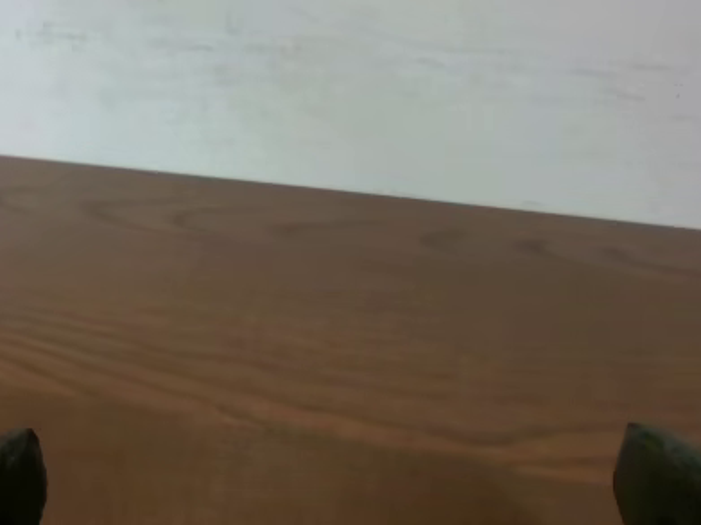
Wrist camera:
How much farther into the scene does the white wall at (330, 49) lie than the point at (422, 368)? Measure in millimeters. 167 millimetres
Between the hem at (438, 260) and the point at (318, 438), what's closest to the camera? no hem in view
